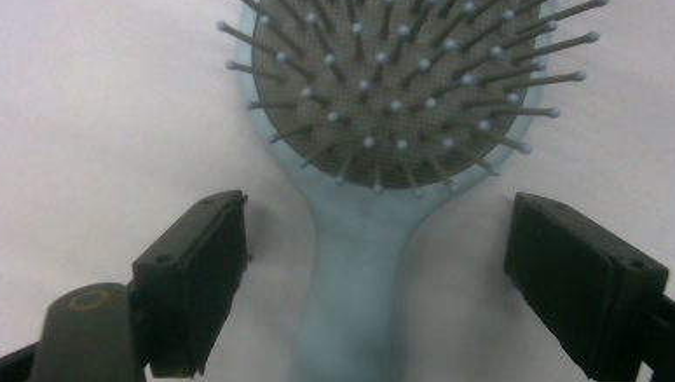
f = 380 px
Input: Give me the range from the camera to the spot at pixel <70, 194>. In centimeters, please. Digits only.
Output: 11.4
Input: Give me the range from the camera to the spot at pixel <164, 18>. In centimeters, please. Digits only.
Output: 10.9
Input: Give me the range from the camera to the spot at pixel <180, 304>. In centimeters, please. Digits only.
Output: 6.2
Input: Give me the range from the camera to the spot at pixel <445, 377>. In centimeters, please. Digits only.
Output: 11.3
